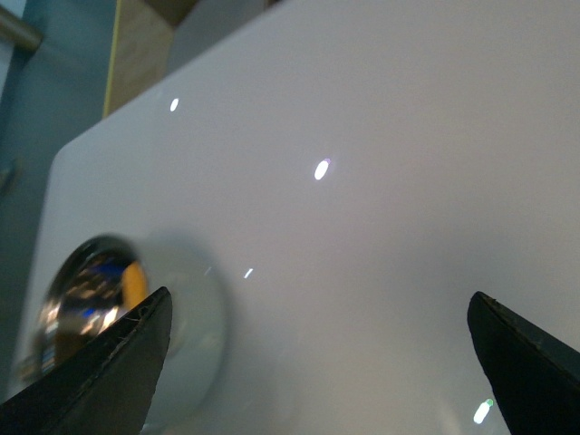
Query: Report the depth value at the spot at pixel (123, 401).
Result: 7.6 centimetres
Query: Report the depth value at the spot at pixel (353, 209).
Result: 44.5 centimetres
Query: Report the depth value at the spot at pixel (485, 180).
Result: 37.8 centimetres
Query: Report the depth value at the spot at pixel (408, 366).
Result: 36.4 centimetres
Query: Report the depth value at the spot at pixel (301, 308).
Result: 44.4 centimetres
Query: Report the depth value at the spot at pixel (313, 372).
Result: 41.3 centimetres
